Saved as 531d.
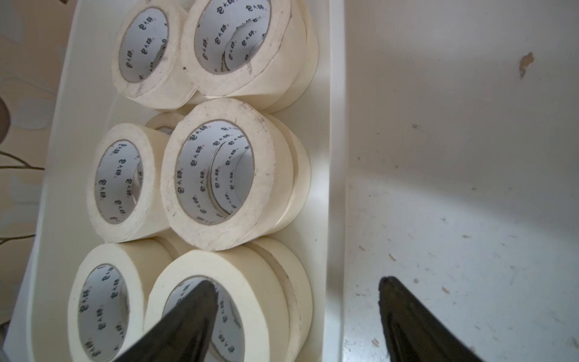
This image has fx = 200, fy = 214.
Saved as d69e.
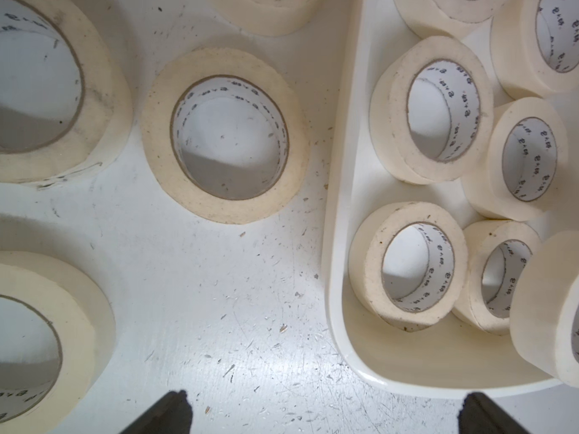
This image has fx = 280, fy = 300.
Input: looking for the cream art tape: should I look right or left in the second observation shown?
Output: Right.
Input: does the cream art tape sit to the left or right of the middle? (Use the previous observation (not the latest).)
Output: Left.
